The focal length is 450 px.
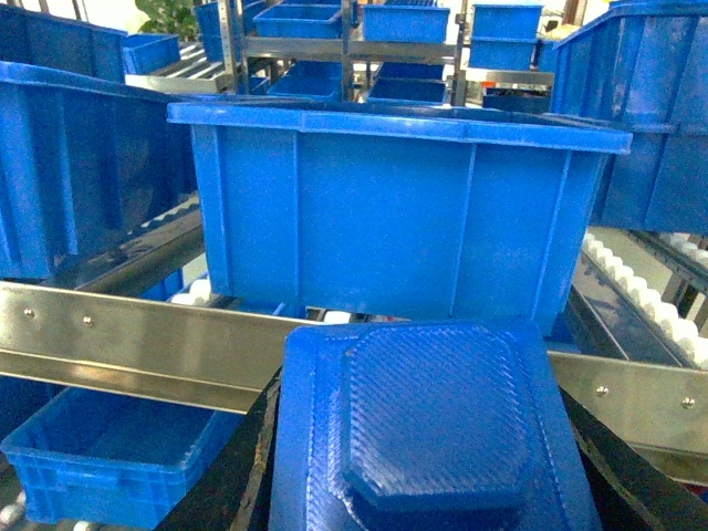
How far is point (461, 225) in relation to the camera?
13.61 inches

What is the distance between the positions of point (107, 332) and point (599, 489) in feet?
1.297

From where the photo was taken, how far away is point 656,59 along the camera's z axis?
645 mm

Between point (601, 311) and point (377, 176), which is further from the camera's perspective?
point (601, 311)

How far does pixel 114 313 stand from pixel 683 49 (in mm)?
791

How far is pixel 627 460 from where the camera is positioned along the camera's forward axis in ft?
0.222

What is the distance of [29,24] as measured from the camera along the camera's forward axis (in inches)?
33.84

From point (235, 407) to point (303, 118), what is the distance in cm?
24.2

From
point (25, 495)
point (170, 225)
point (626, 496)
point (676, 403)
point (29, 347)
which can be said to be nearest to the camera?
point (626, 496)

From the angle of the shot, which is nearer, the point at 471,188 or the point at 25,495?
the point at 471,188

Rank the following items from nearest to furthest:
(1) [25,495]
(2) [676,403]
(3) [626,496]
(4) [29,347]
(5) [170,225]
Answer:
1. (3) [626,496]
2. (2) [676,403]
3. (4) [29,347]
4. (5) [170,225]
5. (1) [25,495]

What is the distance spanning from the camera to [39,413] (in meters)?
0.792

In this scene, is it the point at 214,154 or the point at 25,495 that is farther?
the point at 25,495

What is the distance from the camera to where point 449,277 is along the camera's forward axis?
0.368m

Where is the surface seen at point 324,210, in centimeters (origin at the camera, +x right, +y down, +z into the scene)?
(-3.2, -5.4, 36.4)

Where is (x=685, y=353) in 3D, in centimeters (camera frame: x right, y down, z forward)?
(26.9, 6.4, 37.4)

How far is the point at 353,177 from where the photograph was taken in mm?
349

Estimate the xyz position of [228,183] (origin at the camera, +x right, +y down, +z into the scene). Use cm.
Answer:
(-11.1, -7.7, 36.6)

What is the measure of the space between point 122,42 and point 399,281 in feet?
3.396

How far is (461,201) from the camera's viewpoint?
343mm

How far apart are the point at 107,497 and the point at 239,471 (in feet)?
2.781

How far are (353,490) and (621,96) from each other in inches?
30.91

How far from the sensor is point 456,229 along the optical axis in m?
0.353
